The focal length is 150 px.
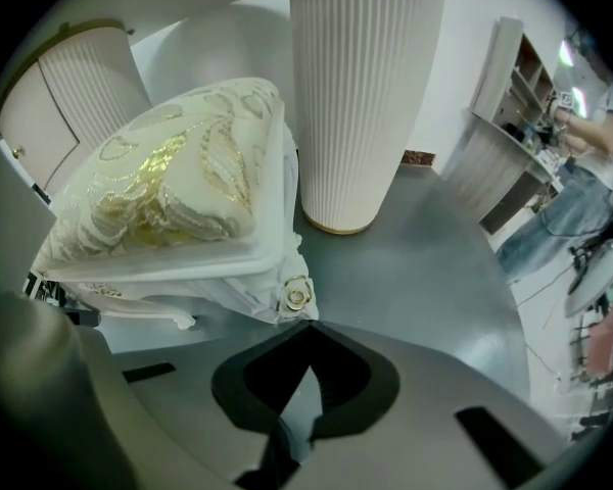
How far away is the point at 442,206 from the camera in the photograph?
0.546 m

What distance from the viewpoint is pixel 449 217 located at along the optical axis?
1.674ft

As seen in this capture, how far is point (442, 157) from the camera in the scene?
688mm

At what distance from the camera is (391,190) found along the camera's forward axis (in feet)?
1.920

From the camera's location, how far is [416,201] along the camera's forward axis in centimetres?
55.4

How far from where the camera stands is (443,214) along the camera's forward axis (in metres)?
0.519

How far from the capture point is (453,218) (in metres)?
0.508

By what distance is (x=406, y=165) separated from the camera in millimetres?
716

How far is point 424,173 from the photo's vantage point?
0.687m
